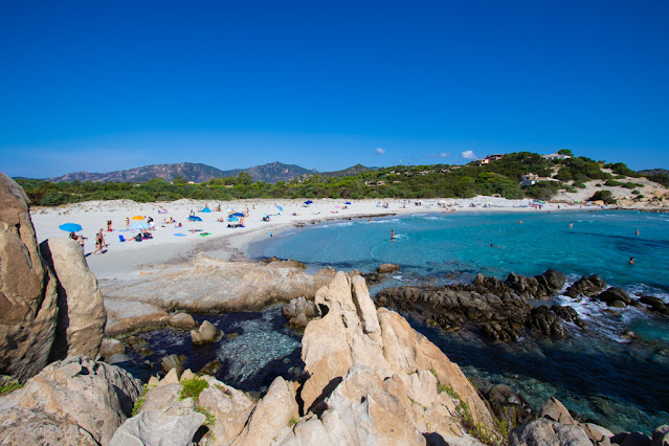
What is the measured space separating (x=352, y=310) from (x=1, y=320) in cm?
648

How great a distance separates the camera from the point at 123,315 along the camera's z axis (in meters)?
13.3

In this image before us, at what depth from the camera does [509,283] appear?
1983 cm

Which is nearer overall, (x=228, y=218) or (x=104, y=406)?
(x=104, y=406)

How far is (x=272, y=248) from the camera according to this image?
3078cm

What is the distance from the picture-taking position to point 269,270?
18531mm

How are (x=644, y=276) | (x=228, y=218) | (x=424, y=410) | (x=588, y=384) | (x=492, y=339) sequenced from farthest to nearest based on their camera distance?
(x=228, y=218) > (x=644, y=276) > (x=492, y=339) > (x=588, y=384) > (x=424, y=410)

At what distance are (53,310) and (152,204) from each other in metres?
51.9

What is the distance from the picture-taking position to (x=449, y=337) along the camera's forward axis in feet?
43.8

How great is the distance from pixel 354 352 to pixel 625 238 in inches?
1813

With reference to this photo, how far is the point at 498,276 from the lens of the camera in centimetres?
2202

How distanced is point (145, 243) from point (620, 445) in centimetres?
3144

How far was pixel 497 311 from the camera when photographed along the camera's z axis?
1544 centimetres

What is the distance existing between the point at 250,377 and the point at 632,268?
3011cm

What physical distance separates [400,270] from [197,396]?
757 inches

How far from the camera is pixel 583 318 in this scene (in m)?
15.2

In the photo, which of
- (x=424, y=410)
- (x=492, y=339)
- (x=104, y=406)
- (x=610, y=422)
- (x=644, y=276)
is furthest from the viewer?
(x=644, y=276)

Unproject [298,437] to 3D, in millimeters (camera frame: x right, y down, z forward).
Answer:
(-507, 3048, 4281)

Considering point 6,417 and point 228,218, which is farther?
point 228,218

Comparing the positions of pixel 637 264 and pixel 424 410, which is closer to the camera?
pixel 424 410

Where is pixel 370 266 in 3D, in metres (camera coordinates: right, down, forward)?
(2.89, 3.53, 24.44)

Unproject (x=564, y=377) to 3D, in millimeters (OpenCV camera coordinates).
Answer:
(8180, 5485, 10680)

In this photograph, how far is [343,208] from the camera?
61.7 metres
